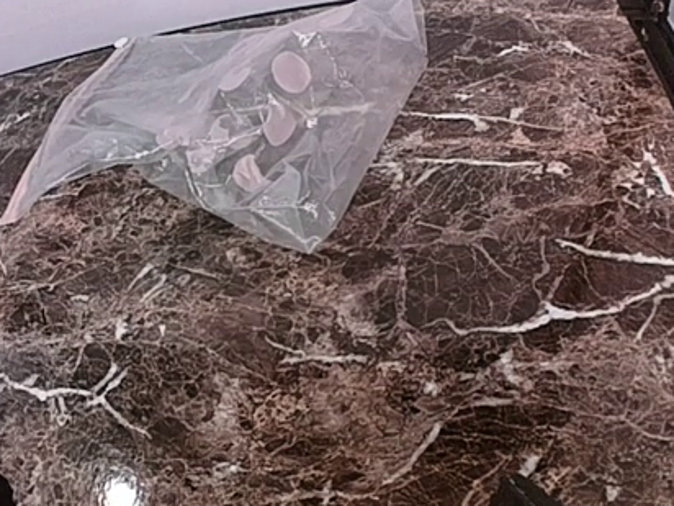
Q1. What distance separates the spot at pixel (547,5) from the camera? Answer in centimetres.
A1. 43.9

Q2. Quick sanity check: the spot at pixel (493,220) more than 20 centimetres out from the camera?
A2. Yes.

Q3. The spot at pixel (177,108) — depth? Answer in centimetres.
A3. 35.5

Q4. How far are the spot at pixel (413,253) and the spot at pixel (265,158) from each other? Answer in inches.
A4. 4.1

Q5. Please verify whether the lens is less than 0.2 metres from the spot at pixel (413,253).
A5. No.

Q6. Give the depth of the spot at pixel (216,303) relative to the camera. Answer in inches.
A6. 13.4

